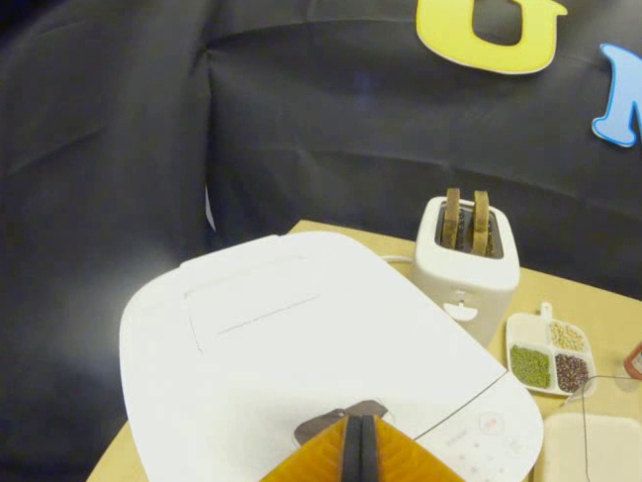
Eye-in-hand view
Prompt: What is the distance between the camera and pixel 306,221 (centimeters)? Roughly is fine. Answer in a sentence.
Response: The distance between the lens and pixel 306,221 is 87 centimeters.

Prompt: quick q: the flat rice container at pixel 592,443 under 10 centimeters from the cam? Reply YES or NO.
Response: NO

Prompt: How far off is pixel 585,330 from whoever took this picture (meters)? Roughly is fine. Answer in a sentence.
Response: The depth of pixel 585,330 is 0.44 meters.

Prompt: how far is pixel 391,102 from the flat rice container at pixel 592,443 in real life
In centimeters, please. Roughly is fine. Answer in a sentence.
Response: A straight line from the flat rice container at pixel 592,443 to pixel 391,102 would be 82 centimeters long.

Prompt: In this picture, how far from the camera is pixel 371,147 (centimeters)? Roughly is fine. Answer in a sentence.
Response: Seen from the camera, pixel 371,147 lies at a depth of 71 centimeters.

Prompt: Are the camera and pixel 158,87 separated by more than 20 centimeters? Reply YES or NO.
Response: YES

